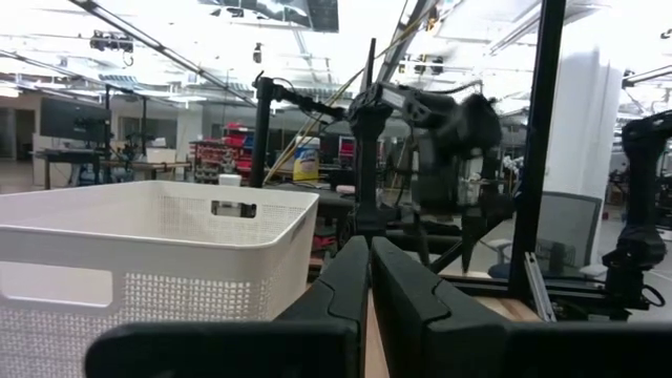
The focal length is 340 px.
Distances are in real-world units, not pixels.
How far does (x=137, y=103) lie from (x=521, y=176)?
569.1 centimetres

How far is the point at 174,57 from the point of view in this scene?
16.211ft

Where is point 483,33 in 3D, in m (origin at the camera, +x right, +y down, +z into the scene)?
(1.910, -2.101, 4.460)

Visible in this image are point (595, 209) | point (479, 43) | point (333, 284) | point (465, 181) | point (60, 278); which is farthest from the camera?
point (479, 43)

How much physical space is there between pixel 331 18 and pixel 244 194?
4.024 m

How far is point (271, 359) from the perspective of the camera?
36 millimetres

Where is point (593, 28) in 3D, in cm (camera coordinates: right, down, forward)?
(273.8, -175.3, 361.3)

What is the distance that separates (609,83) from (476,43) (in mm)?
1732

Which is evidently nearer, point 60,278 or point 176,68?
point 60,278

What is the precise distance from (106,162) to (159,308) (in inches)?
153.37

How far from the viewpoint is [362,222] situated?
2.395 feet

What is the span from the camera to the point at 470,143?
1.454 feet

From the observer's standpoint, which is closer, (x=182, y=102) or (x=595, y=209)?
(x=595, y=209)

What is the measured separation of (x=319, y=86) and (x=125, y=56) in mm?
2895

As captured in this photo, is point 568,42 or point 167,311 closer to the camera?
point 167,311

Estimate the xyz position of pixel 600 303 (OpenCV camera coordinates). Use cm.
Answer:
(65.9, 28.3, 84.8)

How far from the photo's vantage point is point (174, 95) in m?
5.225

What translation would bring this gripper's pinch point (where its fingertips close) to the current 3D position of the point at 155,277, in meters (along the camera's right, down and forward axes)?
(-0.131, 0.037, 0.113)

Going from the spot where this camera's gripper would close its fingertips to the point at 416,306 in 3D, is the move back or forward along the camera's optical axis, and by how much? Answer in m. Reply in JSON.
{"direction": "back", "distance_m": 0.046}

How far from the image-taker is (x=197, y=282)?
0.224 m

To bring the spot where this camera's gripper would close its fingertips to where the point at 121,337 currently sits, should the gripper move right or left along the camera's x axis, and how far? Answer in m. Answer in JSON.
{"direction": "left", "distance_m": 0.032}

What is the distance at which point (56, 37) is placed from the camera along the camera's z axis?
474.5 cm

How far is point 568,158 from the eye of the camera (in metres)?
3.718

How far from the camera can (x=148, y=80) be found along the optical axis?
5.164 meters

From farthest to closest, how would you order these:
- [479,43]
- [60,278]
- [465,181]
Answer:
[479,43], [465,181], [60,278]

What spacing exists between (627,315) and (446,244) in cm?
47.1

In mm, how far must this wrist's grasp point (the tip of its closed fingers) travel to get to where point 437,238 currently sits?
1030
